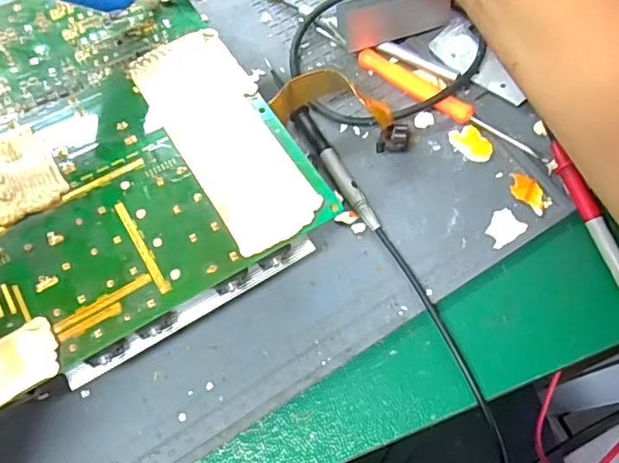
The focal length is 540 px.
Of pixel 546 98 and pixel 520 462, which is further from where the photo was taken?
pixel 520 462

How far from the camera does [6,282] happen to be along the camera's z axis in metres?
0.23

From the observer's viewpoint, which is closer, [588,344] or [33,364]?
[33,364]

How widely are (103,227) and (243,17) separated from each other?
19.2cm

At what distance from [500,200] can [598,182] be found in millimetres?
51

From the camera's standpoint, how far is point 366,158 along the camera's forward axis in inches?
12.38

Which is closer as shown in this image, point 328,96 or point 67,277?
point 67,277

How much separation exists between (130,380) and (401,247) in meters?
0.15

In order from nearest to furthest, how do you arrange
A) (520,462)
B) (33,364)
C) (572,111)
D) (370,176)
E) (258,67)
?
(33,364), (572,111), (370,176), (258,67), (520,462)

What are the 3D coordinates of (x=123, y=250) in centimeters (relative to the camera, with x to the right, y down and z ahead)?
(-8.2, 0.8, 23.9)

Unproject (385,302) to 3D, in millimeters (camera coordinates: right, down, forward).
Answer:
(39, 37, 280)

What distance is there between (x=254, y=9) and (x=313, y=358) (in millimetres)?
237

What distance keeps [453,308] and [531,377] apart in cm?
4.8

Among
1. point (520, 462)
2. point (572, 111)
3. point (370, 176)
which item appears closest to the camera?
point (572, 111)

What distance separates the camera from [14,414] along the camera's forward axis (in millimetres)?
269

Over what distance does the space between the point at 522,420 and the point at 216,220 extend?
34.1 cm

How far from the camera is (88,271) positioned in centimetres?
23.4

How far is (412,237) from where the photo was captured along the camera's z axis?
29.3 centimetres

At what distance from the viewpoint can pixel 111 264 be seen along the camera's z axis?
236mm

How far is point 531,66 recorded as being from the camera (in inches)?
10.34

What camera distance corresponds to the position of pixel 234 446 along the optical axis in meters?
0.26

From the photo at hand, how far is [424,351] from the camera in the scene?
10.65 inches

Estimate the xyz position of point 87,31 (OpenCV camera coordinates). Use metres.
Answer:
(-0.121, -0.109, 0.296)
